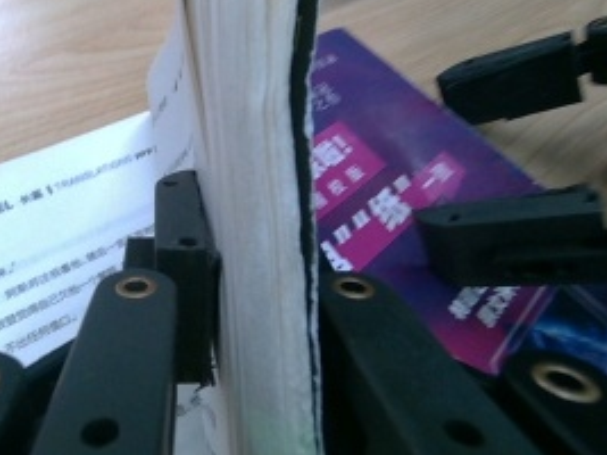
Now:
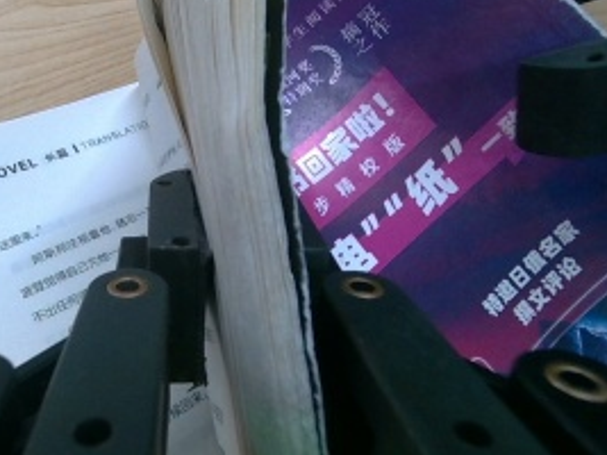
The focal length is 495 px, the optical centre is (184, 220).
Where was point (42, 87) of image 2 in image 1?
[64, 122]
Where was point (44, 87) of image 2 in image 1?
[66, 122]
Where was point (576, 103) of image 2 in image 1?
moved
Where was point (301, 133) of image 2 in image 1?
hidden
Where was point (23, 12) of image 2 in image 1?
[55, 58]
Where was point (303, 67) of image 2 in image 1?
hidden
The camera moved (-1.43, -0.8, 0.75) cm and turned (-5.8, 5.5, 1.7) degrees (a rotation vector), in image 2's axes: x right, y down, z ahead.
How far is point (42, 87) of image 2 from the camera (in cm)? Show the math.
In image 1: (64, 122)
Lens distortion: small
Without the rotation = (64, 122) rotated by (5.8, -5.5, -1.7) degrees = (5, 69)
Parallax in x = 5 - 42 = -37 px
Pixels from centre = 5 - 184 = -179 px
Depth = (focal length * move right - pixels from centre * move ahead) / parallax = (495 * (-1.43) - (-179) * 0.75) / (-37) = (-707.85 - (-134.25)) / (-37) = -573.6 / (-37) = 15.5 cm
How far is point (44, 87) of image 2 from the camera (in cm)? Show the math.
In image 1: (66, 122)
Lens distortion: small
Without the rotation = (66, 122) rotated by (5.8, -5.5, -1.7) degrees = (7, 69)
Parallax in x = 7 - 44 = -37 px
Pixels from centre = 7 - 184 = -177 px
Depth = (focal length * move right - pixels from centre * move ahead) / parallax = (495 * (-1.43) - (-177) * 0.75) / (-37) = (-707.85 - (-132.75)) / (-37) = -575.1 / (-37) = 15.5 cm
